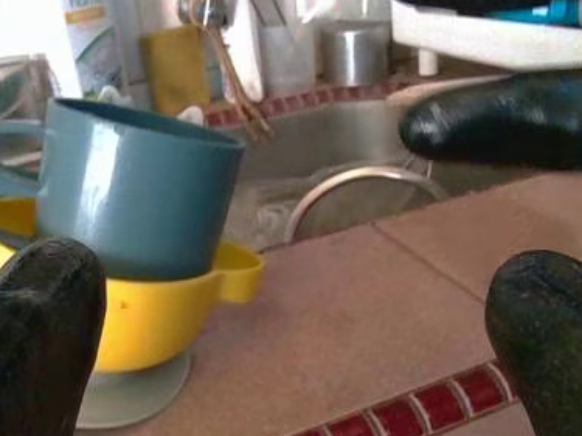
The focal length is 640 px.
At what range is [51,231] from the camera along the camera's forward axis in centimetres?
23.9

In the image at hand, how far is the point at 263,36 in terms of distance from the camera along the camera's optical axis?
68.3 cm

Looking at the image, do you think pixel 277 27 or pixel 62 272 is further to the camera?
pixel 277 27

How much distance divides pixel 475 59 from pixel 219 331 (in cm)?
42.7

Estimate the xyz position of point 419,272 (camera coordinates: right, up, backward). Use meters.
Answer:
(0.068, -0.029, -0.338)

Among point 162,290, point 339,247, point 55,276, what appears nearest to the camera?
point 55,276

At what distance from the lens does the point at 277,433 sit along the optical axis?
0.242m

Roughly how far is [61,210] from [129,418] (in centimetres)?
8.7

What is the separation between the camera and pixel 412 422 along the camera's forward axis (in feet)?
0.804

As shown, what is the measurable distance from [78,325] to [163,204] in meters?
0.151

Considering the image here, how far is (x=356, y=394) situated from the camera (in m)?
0.258

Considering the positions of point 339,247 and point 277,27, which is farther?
point 277,27

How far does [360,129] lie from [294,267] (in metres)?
0.391

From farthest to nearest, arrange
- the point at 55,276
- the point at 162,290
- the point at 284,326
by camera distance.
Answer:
the point at 284,326, the point at 162,290, the point at 55,276

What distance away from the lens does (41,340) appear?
71mm

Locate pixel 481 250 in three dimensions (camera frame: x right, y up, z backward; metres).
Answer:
(0.105, -0.018, -0.354)

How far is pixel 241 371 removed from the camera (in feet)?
0.905

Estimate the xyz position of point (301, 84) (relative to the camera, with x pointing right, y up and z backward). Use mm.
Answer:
(11, 153, -724)

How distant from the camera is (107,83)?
1.977 feet

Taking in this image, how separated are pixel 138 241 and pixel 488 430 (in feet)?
0.522

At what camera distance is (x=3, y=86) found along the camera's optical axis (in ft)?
1.815

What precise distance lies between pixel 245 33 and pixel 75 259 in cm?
61.2

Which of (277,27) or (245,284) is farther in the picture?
(277,27)
